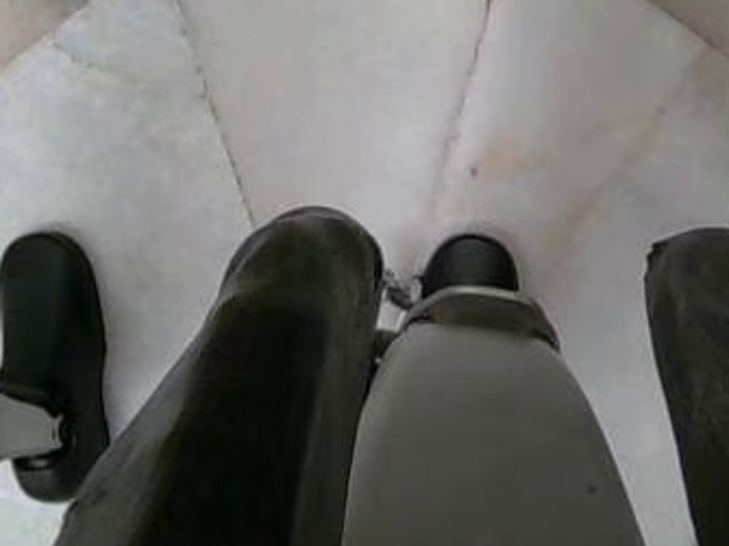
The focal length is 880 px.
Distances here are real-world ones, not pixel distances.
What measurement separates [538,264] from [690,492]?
54.3 centimetres

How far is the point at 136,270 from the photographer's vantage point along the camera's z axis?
658 mm

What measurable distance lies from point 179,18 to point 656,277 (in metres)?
0.584

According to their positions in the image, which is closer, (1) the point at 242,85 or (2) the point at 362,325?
(2) the point at 362,325

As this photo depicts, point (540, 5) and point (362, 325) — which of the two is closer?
point (362, 325)

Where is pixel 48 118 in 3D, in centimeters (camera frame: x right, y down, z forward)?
(-22.6, -11.2, 65.0)

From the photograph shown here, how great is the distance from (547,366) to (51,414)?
481 millimetres

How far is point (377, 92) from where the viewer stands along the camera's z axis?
2.024 feet

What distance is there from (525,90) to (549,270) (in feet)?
0.426

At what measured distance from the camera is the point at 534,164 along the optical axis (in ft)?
2.007

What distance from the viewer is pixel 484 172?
0.617 meters

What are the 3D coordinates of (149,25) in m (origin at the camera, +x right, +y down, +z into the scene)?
(-0.153, -0.177, 0.630)

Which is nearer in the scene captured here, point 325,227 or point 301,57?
point 325,227

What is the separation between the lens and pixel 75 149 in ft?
2.133

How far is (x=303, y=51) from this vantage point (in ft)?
2.032

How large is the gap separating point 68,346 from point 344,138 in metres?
0.241

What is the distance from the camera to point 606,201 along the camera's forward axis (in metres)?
0.609

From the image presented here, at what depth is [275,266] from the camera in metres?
0.082

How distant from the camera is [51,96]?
0.647 meters

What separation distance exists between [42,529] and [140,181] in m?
0.266

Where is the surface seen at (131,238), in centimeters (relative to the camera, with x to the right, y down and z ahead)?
(-16.8, -2.7, 65.4)
